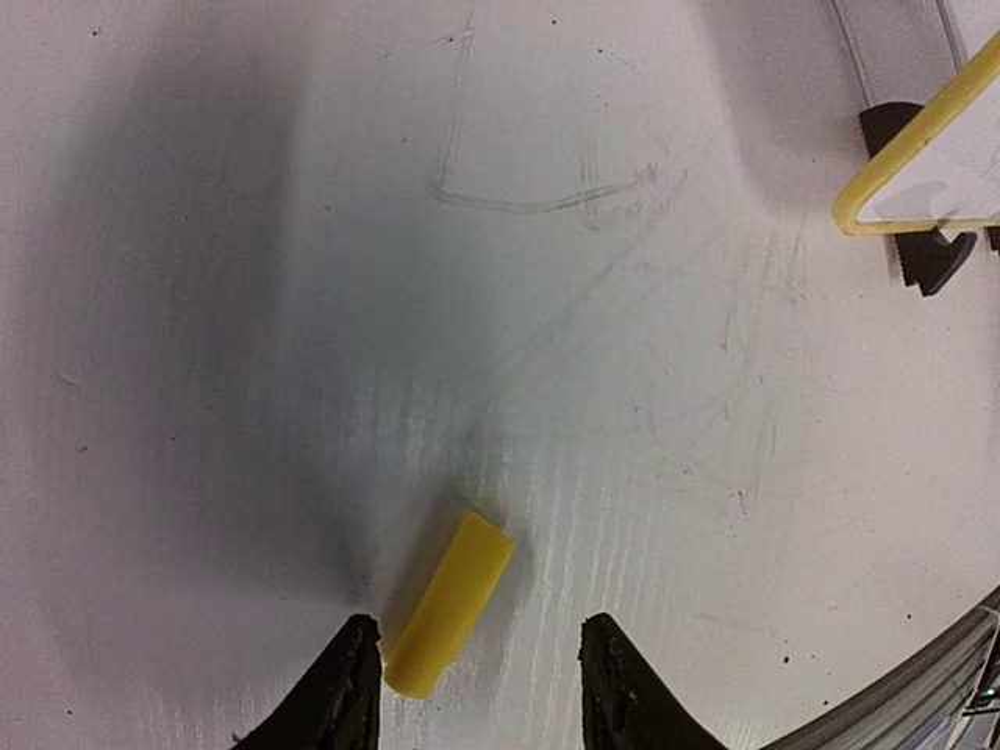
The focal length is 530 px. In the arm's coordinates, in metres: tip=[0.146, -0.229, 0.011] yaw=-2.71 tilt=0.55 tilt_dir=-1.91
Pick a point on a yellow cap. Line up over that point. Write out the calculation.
Yellow cap: at (471, 569)
Spot straight below the gripper: (468, 611)
Gap right in the picture ≈ 0.001 m
Gap up in the picture ≈ 0.009 m
Picture right, in the arm's axes = (cos(yaw), sin(yaw)) = (cos(-2.71), sin(-2.71)) = (-0.908, -0.418)
Picture up, in the arm's axes = (-sin(yaw), cos(yaw)) = (0.418, -0.908)
Move = gap right × picture right + gap up × picture up = 0.001 × (-0.908, -0.418) + 0.009 × (0.418, -0.908) = (0.003, -0.009) m
New position = tip + move = (0.146, -0.229) + (0.003, -0.009) = (0.149, -0.238) m
Distance to move = √(0.003² + (-0.009)²) = 0.009 m
Lined up before the move (within 0.02 m)? 0.009 < 0.02, so yes
